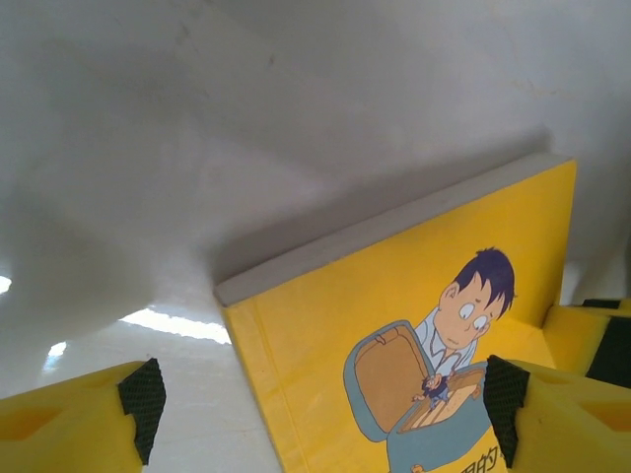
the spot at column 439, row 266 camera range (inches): 5.3
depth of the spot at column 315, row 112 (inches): 4.5
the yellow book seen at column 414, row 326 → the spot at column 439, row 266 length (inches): 0.9
